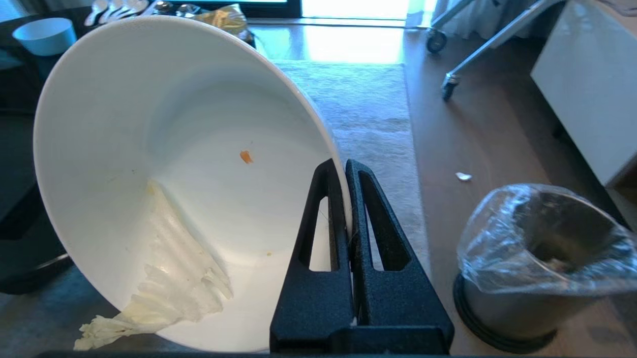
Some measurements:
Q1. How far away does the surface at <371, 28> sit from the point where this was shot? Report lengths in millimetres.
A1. About 1804mm from the camera.

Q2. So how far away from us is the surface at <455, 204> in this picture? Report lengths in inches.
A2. Somewhere near 39.6in.

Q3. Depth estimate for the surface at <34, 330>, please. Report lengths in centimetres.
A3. The depth is 76.9cm.

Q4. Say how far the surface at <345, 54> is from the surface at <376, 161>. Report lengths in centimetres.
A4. Estimated: 74.4cm.

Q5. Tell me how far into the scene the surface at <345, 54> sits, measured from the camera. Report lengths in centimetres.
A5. The surface at <345, 54> sits about 162.3cm away.

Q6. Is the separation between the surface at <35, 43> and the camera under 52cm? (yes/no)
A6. no

